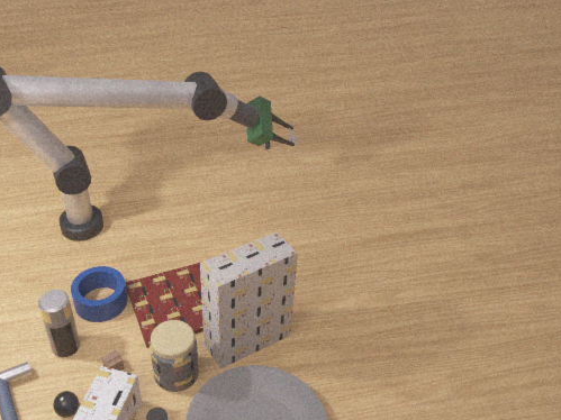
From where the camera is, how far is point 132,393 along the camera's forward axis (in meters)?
1.01

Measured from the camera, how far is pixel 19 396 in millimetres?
1066

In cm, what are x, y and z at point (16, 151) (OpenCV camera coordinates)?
(-69.8, -15.6, 161.6)

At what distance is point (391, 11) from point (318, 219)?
1210 millimetres

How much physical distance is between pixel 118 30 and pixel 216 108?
108.7 cm

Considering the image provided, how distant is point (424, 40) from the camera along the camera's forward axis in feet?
7.15

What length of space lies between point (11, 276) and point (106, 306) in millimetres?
254

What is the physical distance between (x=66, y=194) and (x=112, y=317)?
0.29m

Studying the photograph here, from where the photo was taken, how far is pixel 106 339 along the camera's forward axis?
1.17 meters

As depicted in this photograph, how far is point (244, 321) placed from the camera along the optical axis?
1.09m

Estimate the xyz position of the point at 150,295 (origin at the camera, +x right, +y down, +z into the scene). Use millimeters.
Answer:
(-260, 171, 1245)

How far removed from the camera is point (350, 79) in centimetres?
196.6

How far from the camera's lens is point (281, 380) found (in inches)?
43.75

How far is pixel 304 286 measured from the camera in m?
1.30
